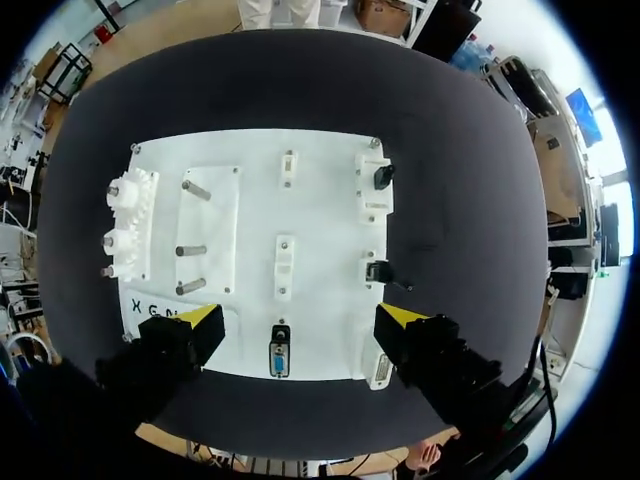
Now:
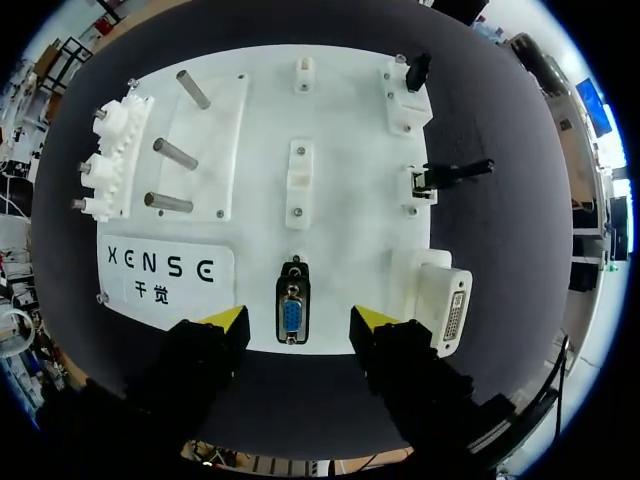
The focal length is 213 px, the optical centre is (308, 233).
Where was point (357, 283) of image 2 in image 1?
[326, 336]
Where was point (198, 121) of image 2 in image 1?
[202, 210]
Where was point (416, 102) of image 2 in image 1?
[381, 199]
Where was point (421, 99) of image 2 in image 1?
[385, 195]
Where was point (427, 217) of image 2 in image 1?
[380, 290]
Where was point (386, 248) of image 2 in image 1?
[348, 312]
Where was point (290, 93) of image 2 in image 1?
[276, 187]
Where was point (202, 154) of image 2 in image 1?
[209, 242]
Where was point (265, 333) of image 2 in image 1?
[262, 367]
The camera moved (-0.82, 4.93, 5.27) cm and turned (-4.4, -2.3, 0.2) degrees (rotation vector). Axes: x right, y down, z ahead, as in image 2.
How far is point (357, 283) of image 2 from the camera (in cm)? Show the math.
In image 1: (326, 336)
Lens distortion: too large to triangulate
Depth by eye ≈ 13.6 cm
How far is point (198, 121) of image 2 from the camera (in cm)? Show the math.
In image 1: (202, 210)
Lens distortion: too large to triangulate
Depth by eye ≈ 12.7 cm
